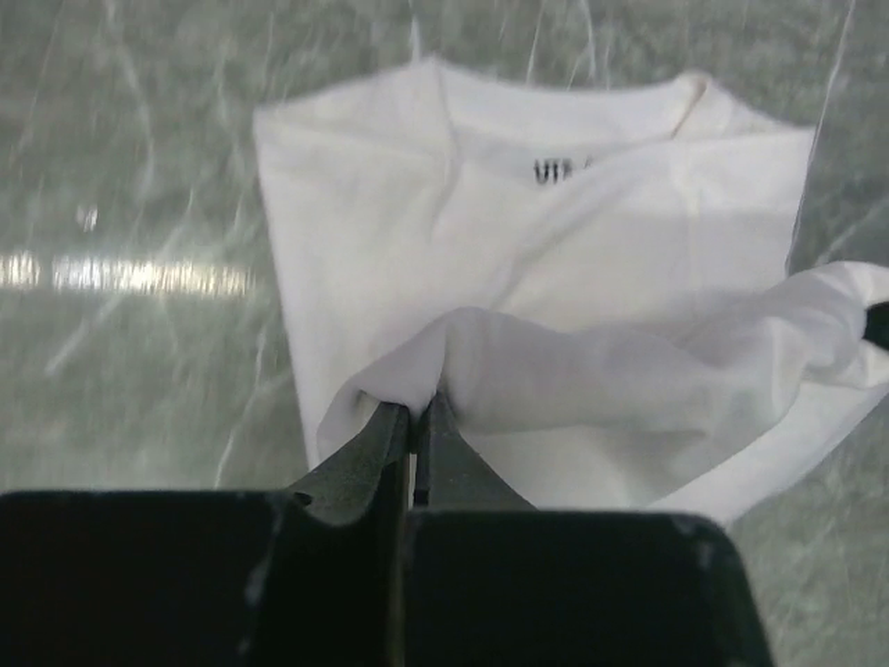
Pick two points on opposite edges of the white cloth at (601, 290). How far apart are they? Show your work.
Real size ≈ 24.6 cm
Opposite edges: (279, 273), (868, 305)
Size in the image = √((868 − 279)² + (305 − 273)²) = 590 px
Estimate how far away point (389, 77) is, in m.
0.259
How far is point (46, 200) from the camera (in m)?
0.220
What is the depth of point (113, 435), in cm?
23.1
